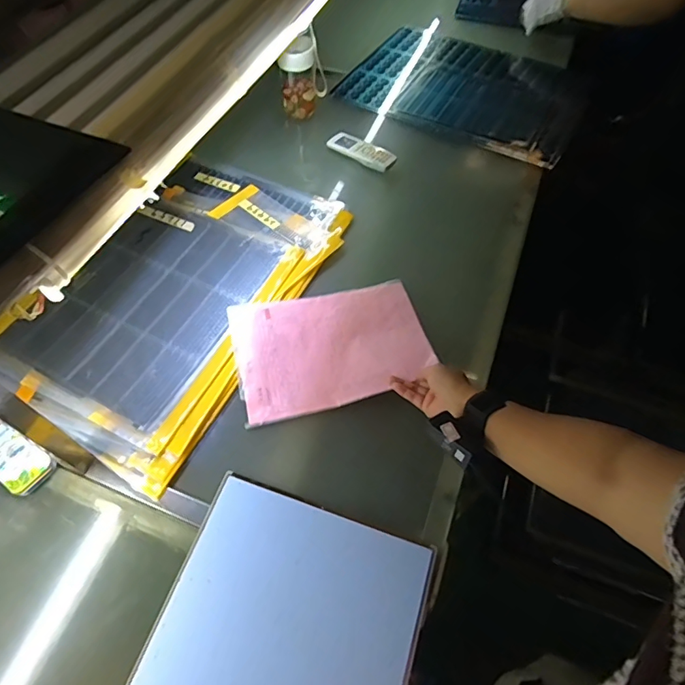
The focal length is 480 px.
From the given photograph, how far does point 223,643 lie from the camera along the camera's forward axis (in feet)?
1.81

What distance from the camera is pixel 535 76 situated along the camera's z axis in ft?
4.05

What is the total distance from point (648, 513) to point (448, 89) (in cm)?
101.7

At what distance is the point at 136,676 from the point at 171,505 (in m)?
0.19

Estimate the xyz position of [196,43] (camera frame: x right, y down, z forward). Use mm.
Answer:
(-213, -434, 692)

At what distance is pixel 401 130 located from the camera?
105.0cm

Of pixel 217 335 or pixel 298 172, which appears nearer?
pixel 217 335

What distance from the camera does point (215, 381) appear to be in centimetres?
72.2

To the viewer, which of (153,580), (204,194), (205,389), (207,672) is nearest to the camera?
(207,672)

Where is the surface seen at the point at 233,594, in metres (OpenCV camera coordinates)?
(-0.136, 0.313, 0.580)

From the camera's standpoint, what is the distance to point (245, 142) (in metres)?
1.19

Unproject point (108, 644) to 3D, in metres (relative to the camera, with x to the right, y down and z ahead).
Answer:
(-0.281, 0.363, 0.555)

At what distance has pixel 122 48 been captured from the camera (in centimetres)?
76.3

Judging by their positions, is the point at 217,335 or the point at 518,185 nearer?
the point at 217,335

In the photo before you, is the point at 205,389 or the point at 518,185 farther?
the point at 518,185

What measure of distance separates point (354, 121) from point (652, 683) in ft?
3.71

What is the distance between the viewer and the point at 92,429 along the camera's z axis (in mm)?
684

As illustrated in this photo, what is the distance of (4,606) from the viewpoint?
579 millimetres

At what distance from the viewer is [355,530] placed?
2.029 ft

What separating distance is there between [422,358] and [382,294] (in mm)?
142

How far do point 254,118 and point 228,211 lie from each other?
0.34 metres

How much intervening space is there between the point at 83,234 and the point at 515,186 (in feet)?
2.74

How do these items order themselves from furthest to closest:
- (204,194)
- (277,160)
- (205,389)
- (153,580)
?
(277,160) → (204,194) → (205,389) → (153,580)
